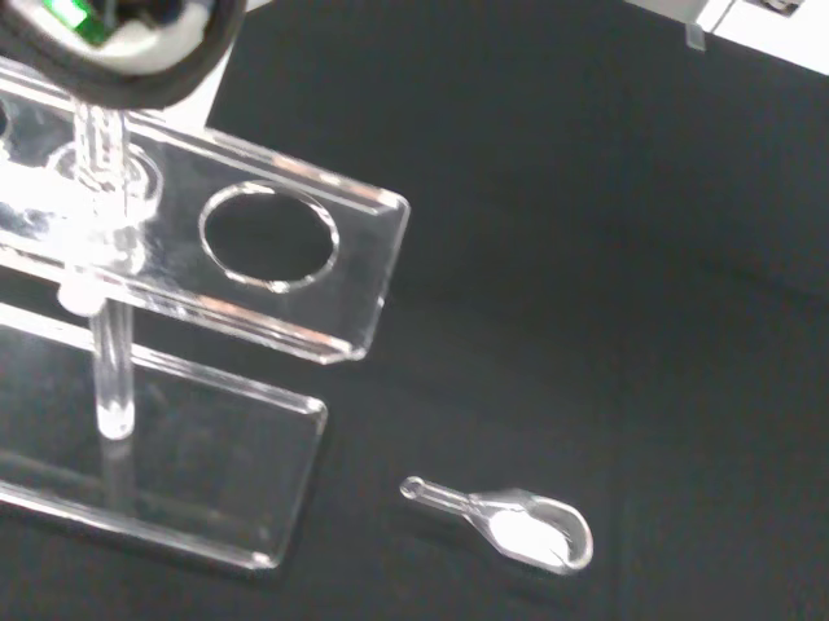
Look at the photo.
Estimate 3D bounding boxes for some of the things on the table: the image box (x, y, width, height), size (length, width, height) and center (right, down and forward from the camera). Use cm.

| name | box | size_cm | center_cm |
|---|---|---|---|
| clear glass spoon | [400, 476, 193, 100] | [10.5, 3.0, 2.0] | [4.5, 11.2, 42.4] |

